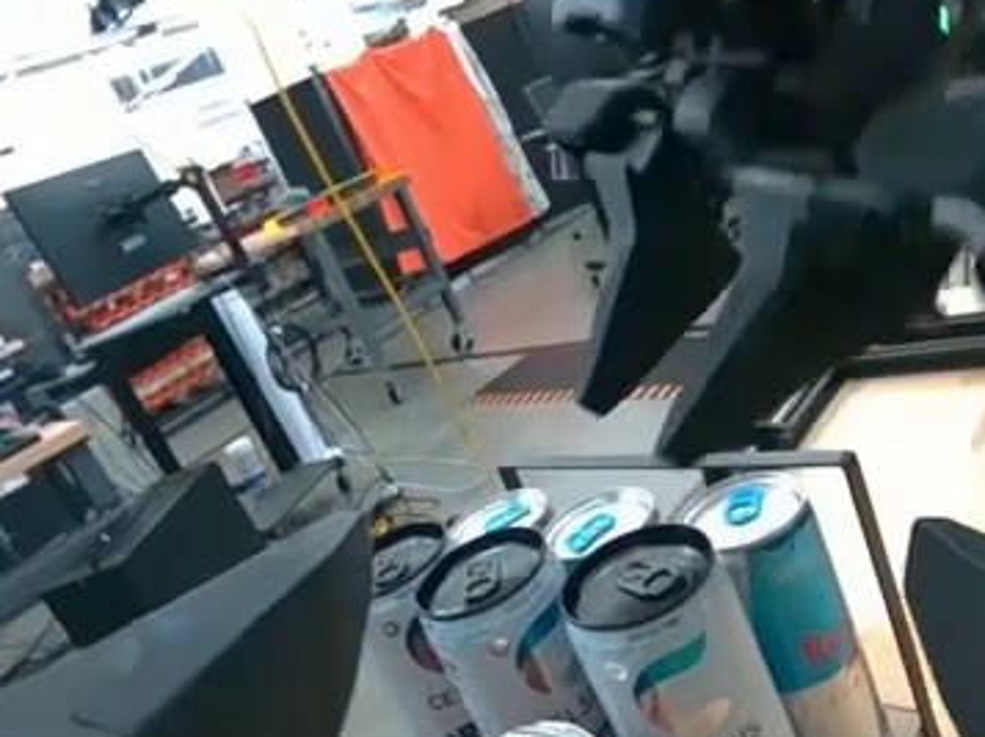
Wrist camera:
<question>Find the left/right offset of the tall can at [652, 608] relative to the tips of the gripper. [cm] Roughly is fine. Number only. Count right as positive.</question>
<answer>2</answer>
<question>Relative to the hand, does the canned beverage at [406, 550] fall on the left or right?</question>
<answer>left</answer>
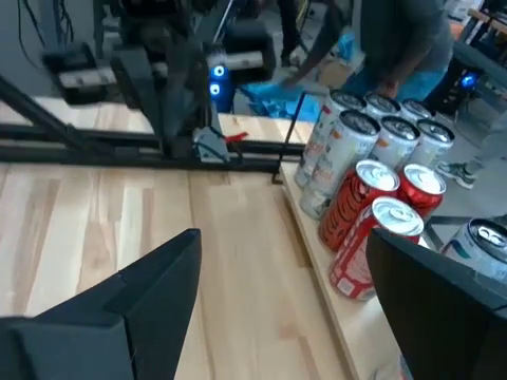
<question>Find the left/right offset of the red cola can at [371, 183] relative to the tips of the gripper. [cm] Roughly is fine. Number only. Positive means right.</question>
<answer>12</answer>
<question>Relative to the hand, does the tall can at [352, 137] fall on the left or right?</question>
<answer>right</answer>
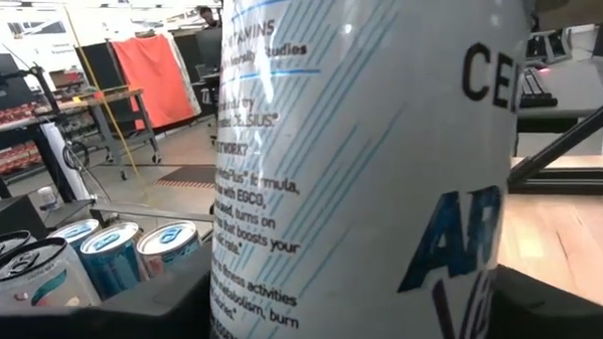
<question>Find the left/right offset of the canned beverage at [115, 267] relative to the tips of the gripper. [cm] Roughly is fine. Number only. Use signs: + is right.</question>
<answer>-18</answer>
